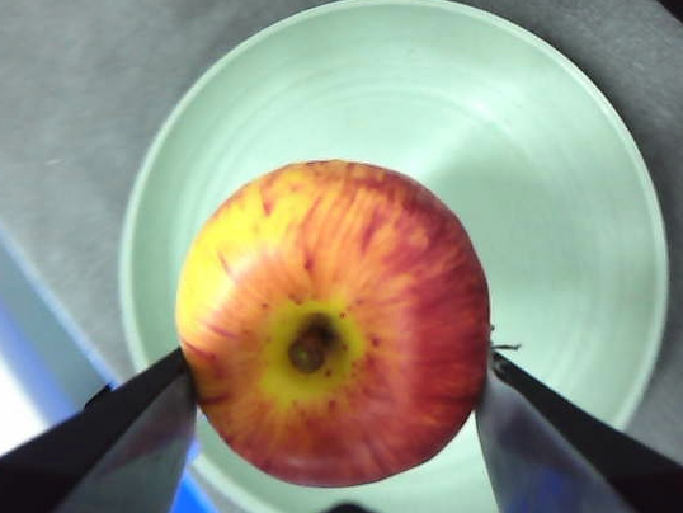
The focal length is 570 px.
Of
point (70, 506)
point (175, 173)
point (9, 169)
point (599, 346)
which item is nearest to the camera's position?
point (70, 506)

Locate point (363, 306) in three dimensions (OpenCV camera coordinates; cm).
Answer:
(0.4, 0.9, 10.4)

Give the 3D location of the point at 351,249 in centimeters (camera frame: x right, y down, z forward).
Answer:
(0.2, -0.1, 10.3)

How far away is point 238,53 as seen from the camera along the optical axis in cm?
22.7

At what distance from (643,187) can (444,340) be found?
0.130 metres

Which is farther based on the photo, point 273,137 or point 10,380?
point 10,380

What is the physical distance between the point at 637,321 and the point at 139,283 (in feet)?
0.610

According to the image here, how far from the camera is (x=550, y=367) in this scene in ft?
0.689

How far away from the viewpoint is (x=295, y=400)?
0.354 feet

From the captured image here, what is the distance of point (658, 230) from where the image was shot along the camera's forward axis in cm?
19.5

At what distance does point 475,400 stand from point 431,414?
0.012 m

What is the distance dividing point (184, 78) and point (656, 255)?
20.1 centimetres

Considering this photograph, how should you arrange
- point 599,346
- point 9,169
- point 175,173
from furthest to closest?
point 9,169
point 175,173
point 599,346

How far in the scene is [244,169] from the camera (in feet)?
0.779

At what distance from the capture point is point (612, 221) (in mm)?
203

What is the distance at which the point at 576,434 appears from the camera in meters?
0.092

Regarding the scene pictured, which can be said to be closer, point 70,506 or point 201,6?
point 70,506

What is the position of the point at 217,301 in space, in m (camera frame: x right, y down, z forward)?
(-0.023, 0.008, 0.107)

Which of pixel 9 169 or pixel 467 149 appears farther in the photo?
pixel 9 169

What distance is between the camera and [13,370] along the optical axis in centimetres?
27.5

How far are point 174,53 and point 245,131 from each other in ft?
0.178

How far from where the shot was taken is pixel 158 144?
0.229 m

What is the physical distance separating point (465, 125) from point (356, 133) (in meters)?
0.043
